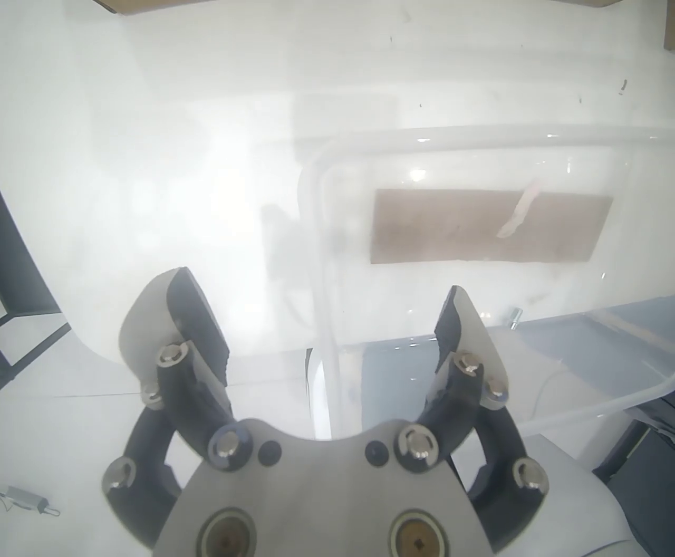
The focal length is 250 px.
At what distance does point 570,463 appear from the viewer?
296 mm

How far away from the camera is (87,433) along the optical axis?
4.231ft

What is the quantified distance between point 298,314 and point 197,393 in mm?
153

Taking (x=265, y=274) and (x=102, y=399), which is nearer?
(x=265, y=274)

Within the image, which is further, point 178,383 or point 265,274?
point 265,274

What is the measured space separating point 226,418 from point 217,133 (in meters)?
0.172

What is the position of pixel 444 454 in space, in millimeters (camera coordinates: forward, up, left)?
(60, -44, -29)

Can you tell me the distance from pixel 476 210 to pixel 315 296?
0.489 feet

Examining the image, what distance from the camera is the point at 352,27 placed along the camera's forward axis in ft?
0.478

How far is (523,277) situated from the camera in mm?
229

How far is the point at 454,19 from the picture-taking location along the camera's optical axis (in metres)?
0.146

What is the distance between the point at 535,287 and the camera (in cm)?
23.5

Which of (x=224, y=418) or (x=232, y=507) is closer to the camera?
(x=232, y=507)

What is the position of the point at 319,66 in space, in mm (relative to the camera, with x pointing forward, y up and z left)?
(153, 133, 5)

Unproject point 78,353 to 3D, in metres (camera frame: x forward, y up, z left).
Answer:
(1.090, -0.345, 1.147)

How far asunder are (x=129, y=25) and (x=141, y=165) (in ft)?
0.272

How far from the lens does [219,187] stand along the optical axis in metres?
0.179

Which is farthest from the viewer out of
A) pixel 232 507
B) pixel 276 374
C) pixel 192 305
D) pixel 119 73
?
pixel 276 374

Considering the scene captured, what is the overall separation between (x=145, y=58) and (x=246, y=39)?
6.4 centimetres

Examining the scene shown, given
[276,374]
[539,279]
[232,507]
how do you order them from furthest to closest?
[276,374]
[539,279]
[232,507]

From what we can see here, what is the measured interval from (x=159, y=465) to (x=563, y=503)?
1.361ft

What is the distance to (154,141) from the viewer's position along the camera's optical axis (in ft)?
0.536

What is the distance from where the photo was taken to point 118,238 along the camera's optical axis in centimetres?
18.8
